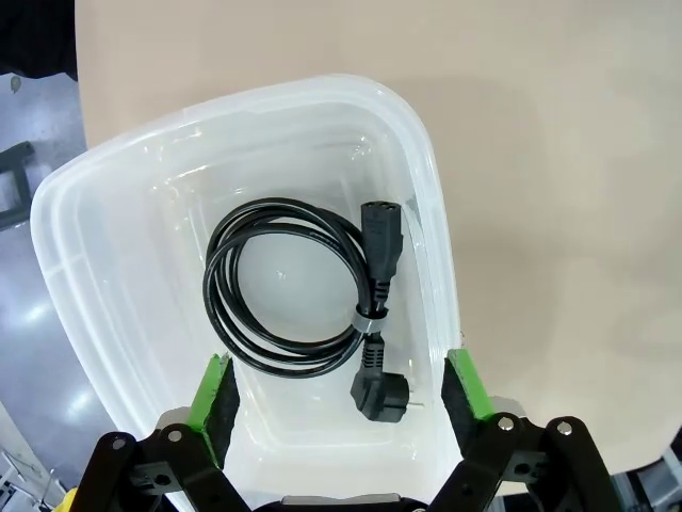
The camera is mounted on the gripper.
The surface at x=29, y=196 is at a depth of 125.5 centimetres.
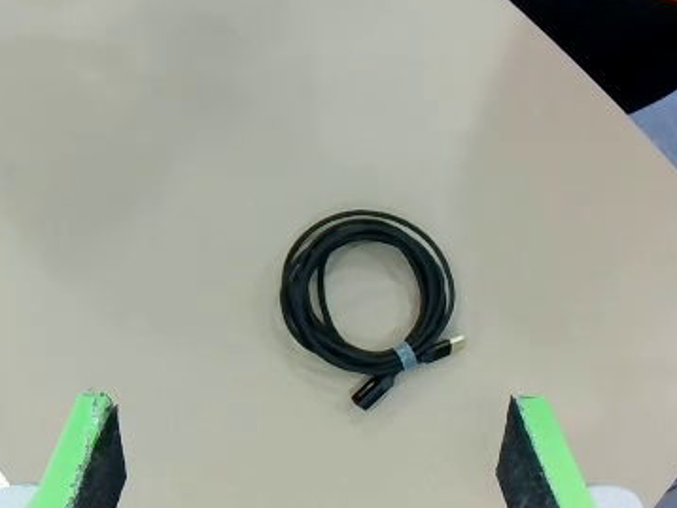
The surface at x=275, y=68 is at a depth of 56.3 centimetres.
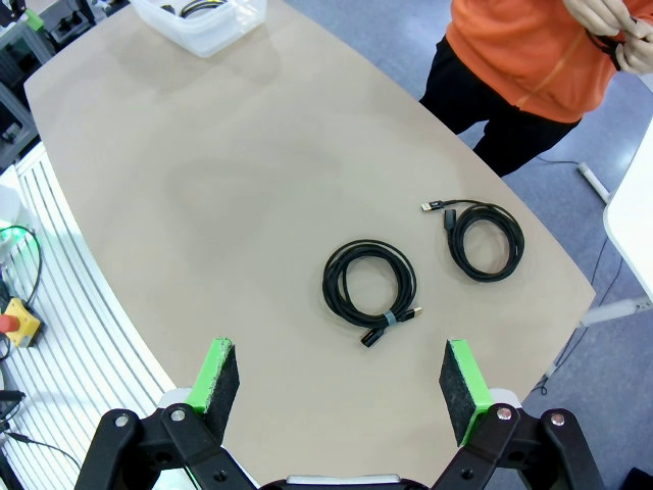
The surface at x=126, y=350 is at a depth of 61.3 centimetres.
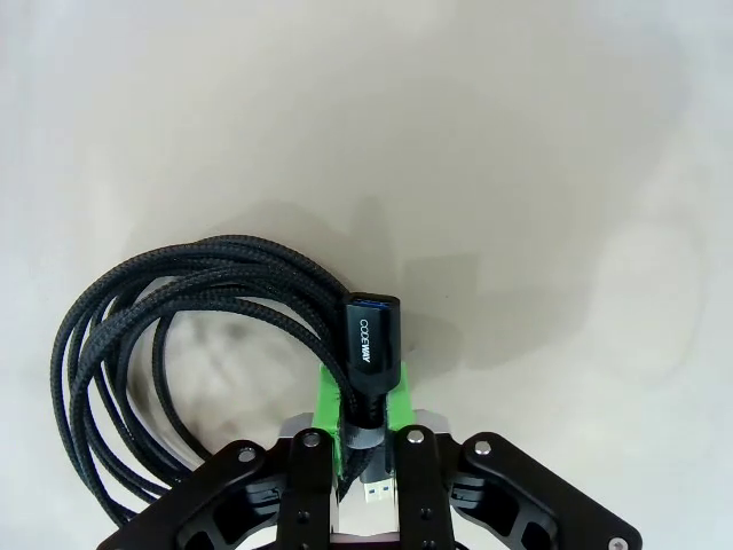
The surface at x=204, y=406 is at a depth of 16.0 centimetres.
